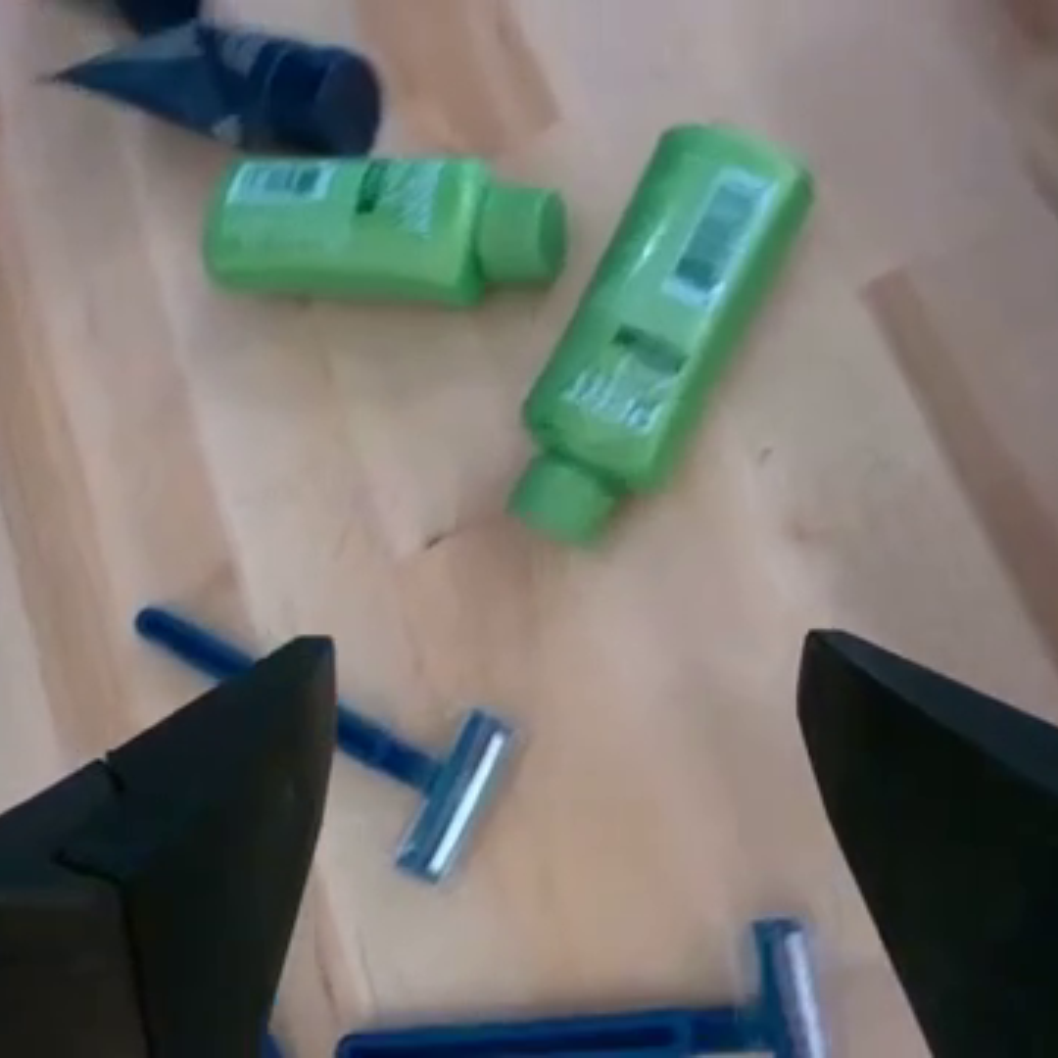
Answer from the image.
width of the green bottle at (721, 201) in scene ... 3.4 cm
longest extent of the green bottle at (721, 201) ... 9.8 cm
